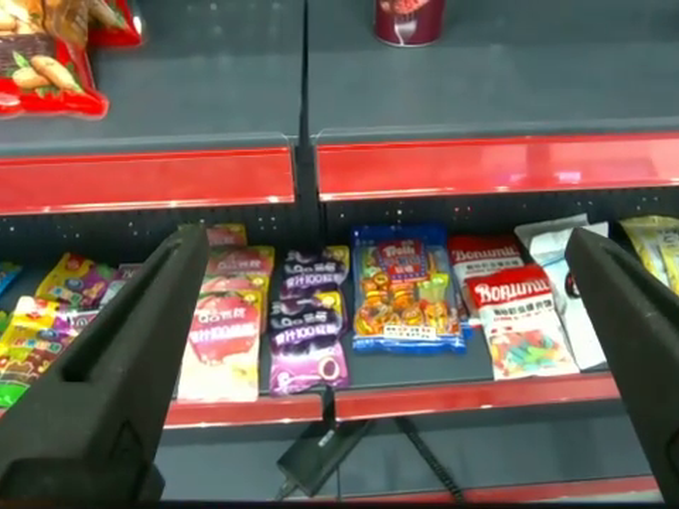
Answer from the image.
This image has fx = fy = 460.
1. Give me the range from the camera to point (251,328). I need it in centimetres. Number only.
63.2
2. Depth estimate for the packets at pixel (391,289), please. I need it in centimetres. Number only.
66.3
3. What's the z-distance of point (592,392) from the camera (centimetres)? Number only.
61.4
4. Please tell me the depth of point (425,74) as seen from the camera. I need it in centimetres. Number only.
37.5
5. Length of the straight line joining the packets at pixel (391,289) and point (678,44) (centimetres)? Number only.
42.2
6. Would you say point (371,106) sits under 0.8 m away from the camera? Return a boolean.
true
